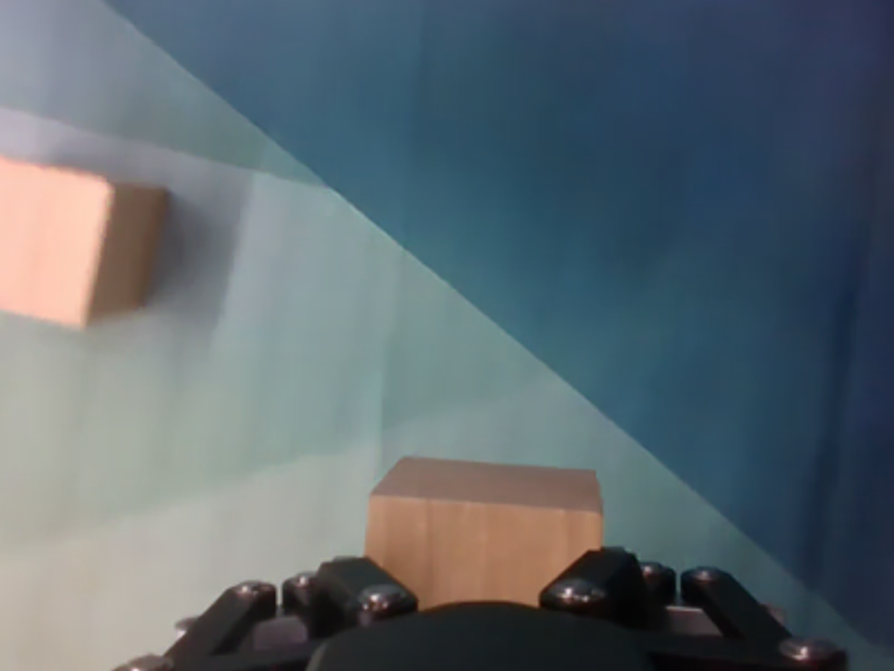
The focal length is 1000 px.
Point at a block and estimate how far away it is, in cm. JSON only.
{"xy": [52, 243], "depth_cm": 40.1}
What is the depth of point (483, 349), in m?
0.458
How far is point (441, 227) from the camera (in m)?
0.454
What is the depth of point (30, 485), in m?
0.469
